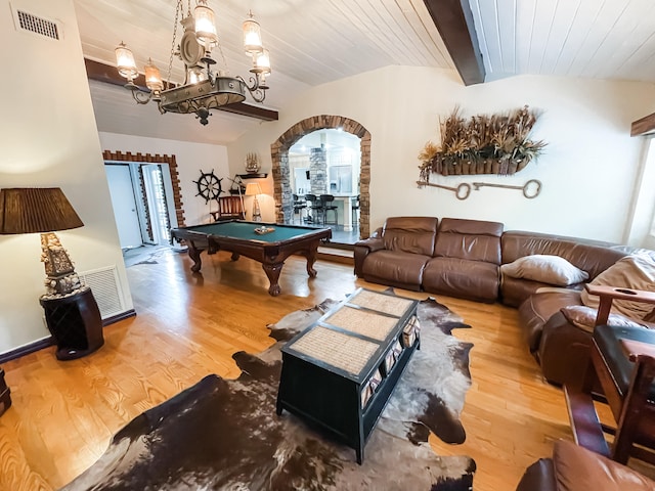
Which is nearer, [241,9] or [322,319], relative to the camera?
[322,319]

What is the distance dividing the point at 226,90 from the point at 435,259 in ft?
9.73

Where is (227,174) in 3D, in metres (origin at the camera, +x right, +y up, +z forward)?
(-2.54, 1.81, 7.06)

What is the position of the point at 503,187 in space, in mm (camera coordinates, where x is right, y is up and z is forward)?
(2371, 781, 3750)

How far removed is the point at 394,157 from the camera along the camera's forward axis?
4.47 m

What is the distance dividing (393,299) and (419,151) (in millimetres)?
2889

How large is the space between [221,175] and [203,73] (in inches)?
189

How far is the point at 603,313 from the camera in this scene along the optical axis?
5.16 feet

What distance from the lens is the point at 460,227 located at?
3830mm

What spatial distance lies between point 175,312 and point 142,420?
1593mm

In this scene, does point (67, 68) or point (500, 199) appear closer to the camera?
point (67, 68)

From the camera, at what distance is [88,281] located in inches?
106

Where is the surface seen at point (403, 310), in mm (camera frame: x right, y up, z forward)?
(552, -470, 2008)

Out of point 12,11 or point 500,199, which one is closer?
point 12,11

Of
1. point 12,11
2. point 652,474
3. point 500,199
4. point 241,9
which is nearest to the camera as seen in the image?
point 652,474

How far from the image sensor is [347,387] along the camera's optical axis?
1349 millimetres

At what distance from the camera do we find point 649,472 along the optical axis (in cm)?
132

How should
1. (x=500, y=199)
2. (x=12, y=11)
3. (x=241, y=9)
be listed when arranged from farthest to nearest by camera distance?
1. (x=500, y=199)
2. (x=241, y=9)
3. (x=12, y=11)

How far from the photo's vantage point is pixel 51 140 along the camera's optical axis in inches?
93.3

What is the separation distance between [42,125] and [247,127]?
4.40 m

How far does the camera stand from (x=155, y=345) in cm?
249

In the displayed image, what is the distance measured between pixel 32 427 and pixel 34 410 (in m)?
0.17

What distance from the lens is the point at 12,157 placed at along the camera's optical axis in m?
2.19
